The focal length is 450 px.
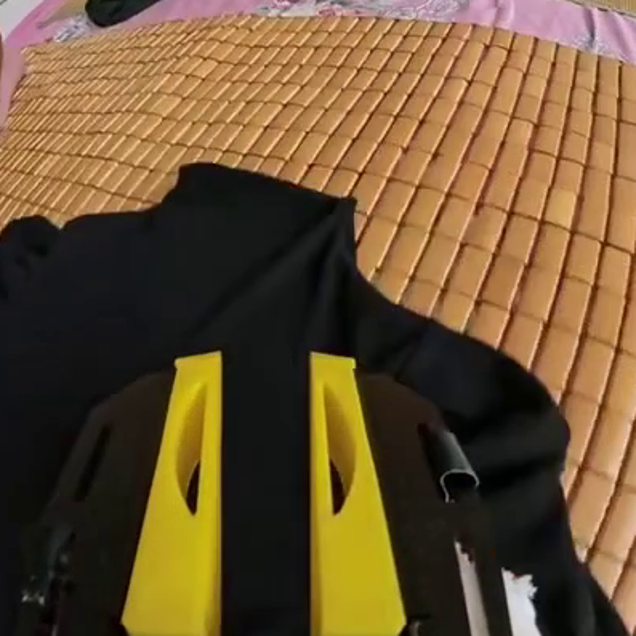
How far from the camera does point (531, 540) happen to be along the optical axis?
0.193m

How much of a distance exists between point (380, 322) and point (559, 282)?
12.5 centimetres

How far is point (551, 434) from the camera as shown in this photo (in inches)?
8.42

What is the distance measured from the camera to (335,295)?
0.298 m

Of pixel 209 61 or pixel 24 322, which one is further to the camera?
pixel 209 61

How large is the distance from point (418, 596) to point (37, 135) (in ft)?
2.266

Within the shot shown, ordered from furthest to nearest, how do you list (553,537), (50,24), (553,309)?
1. (50,24)
2. (553,309)
3. (553,537)

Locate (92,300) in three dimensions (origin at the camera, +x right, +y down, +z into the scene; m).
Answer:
(-0.183, -0.017, 0.334)

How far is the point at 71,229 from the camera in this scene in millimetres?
372

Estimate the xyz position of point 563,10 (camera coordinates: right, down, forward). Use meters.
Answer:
(0.316, -0.389, 0.449)

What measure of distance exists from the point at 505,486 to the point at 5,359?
1.263 feet

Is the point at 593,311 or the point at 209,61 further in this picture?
the point at 209,61

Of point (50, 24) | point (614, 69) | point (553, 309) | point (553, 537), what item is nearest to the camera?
point (553, 537)

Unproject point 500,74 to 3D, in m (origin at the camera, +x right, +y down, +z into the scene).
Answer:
(0.184, -0.242, 0.394)

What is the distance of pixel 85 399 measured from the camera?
29.4cm

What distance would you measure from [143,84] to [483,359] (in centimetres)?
52.5

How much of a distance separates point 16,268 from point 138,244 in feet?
0.431

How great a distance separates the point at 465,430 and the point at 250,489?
128mm

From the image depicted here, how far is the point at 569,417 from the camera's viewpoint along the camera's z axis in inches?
9.17

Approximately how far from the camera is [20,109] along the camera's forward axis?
604 millimetres

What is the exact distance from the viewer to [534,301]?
0.888ft

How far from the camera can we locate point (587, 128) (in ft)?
1.104

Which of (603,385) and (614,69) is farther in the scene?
(614,69)
